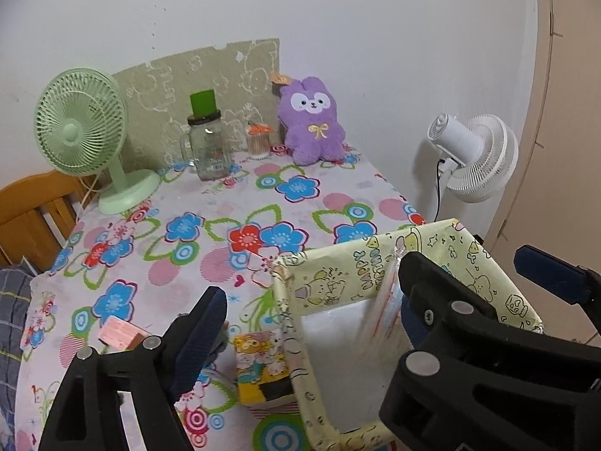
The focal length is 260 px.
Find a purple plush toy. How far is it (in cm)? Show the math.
Position in the image: (312, 123)
Endpoints: (285, 127), (337, 115)
Size in the image = √((337 − 285)² + (127 − 115)²) = 53 px
Physical size ≈ 11.9 cm
Depth = focal length × physical size ÷ size in the image = 260 × 11.9 ÷ 53 = 58.4 cm
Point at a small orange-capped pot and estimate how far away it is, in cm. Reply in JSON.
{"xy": [259, 140], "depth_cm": 56.7}
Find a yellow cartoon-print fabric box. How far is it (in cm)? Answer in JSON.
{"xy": [355, 272], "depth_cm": 23.7}
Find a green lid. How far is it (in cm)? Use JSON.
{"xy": [203, 104], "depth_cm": 44.0}
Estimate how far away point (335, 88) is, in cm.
61.8
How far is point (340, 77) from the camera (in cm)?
60.3
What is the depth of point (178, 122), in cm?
55.5
